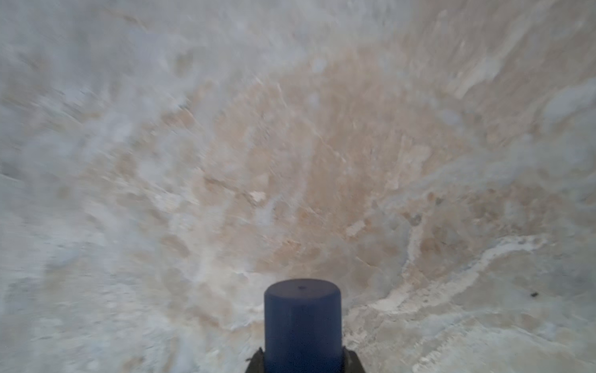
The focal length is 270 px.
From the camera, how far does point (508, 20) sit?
14.8cm

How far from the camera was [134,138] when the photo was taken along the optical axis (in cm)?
15.4

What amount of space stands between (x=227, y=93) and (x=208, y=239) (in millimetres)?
75

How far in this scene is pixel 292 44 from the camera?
155 millimetres

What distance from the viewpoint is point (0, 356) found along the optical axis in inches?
5.63

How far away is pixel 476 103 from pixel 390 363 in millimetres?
135

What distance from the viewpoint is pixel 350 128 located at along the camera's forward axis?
146 mm

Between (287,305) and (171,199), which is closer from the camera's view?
(287,305)

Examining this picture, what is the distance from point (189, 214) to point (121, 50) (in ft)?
0.309

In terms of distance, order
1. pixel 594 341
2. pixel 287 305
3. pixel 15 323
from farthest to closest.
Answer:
pixel 15 323, pixel 594 341, pixel 287 305

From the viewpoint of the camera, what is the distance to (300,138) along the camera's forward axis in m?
0.147

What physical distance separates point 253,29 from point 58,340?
0.623 ft

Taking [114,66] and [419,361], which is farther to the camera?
[114,66]

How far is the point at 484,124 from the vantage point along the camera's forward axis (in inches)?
5.57

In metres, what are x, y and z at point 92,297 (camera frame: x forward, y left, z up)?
(0.144, 0.111, -0.056)

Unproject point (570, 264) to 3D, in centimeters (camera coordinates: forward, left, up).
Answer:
(12.9, -14.0, -3.7)

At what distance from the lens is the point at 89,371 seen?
0.455 ft

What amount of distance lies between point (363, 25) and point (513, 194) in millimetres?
115

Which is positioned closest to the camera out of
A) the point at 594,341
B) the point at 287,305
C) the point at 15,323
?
the point at 287,305

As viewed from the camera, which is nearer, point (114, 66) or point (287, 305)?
point (287, 305)

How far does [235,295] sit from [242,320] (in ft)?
0.040

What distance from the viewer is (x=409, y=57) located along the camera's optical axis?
149 millimetres

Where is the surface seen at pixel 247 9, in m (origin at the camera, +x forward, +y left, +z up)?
(0.159, 0.028, 0.090)
